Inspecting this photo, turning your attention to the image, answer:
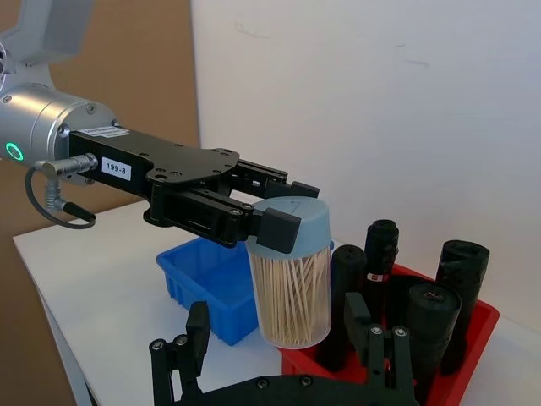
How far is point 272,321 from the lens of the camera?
0.194 meters

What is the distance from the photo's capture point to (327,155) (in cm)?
65.3

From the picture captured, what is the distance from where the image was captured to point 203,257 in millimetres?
571

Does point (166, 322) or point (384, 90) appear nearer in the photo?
point (166, 322)

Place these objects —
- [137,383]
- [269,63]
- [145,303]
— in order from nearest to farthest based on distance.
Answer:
[137,383] < [145,303] < [269,63]

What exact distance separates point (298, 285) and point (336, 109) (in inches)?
19.40

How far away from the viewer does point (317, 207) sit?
0.620 feet

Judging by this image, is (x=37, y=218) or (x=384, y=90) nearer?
(x=384, y=90)

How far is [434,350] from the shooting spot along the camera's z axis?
298 millimetres

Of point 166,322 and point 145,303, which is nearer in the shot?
point 166,322

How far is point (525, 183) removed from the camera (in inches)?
17.17

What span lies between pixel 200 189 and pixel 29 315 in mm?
817

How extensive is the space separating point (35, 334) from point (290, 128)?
756 mm

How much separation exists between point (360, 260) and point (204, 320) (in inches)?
9.13

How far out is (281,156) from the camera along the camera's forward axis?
745mm

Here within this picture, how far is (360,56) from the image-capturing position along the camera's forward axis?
552 mm

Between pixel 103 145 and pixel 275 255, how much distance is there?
11.8 centimetres

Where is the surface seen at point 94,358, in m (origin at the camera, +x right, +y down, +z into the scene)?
(-0.228, 0.201, 0.429)

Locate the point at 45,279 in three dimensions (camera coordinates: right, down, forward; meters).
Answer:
(-0.387, 0.131, 0.569)

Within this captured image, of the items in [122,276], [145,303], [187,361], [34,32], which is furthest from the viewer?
[122,276]

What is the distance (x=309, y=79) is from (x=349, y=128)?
0.124 m

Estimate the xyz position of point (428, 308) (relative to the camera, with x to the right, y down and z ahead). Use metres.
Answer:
(0.137, 0.090, 0.285)

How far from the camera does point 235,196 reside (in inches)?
34.63
